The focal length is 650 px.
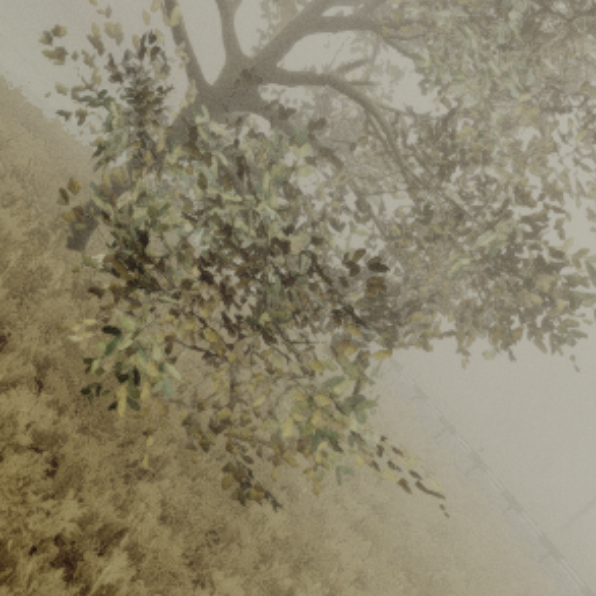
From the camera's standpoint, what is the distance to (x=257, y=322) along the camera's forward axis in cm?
577

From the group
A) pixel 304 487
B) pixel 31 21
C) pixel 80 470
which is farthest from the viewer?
pixel 31 21

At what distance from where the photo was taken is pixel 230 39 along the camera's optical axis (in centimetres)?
951

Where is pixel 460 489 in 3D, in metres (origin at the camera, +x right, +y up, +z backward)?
(5.14, -5.92, -20.86)

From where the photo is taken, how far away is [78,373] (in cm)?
722

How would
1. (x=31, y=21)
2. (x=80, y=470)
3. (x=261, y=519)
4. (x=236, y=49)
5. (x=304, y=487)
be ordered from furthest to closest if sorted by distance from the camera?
(x=31, y=21) > (x=304, y=487) > (x=236, y=49) > (x=261, y=519) > (x=80, y=470)

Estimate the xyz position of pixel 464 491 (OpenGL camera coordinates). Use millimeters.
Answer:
(5473, -6215, -21664)

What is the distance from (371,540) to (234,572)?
4.76 m

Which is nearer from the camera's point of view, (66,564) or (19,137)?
(66,564)

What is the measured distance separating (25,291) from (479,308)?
567 centimetres

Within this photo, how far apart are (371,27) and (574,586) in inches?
889

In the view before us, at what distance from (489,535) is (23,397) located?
15.9m

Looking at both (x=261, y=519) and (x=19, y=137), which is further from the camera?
(x=19, y=137)

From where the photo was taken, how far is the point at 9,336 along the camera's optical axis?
7.58 metres

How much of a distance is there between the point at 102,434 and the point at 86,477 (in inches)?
42.1

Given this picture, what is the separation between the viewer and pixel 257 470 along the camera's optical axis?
929cm

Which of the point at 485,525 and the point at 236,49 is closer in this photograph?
the point at 236,49

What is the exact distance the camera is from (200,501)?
753cm

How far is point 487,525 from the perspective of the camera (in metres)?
20.4

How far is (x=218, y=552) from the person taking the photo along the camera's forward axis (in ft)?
22.6
